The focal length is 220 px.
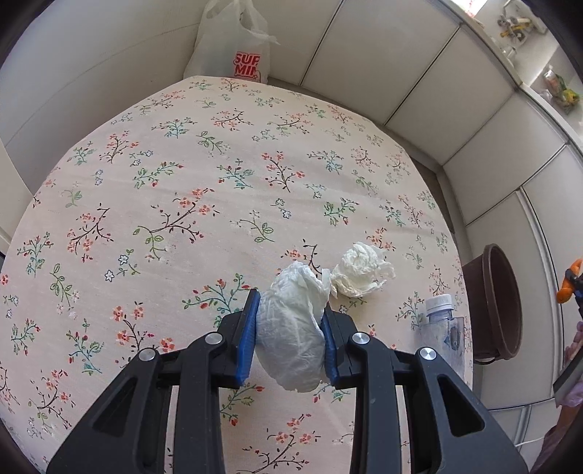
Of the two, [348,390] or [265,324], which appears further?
[348,390]

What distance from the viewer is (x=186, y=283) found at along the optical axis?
160 mm

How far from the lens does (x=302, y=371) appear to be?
0.082m

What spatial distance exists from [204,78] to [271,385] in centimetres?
44.7

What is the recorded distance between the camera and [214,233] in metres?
0.186

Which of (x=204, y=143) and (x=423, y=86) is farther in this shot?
(x=423, y=86)

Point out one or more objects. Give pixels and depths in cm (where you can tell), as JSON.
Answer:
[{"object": "white shopping bag", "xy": [233, 47]}, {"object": "clear plastic bottle", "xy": [441, 317]}, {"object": "floral tablecloth", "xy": [182, 182], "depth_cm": 19.8}, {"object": "crumpled white tissue", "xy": [292, 335], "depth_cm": 8.8}, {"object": "bin", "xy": [492, 303]}]

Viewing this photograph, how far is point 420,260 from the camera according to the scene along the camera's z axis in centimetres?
26.3

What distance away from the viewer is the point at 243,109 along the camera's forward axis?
28.2 cm

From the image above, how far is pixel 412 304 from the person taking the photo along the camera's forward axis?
0.225 meters

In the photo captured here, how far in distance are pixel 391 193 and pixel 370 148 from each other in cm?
9.8

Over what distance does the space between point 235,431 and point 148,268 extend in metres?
0.143

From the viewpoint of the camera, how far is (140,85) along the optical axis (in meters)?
0.372

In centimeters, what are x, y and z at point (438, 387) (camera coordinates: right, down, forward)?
(4.5, 4.4, 4.5)

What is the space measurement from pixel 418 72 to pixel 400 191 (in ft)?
2.336

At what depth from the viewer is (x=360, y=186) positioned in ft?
0.923

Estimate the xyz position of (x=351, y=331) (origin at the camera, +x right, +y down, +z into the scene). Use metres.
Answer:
(0.026, 0.037, 0.084)

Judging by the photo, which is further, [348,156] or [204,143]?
[348,156]
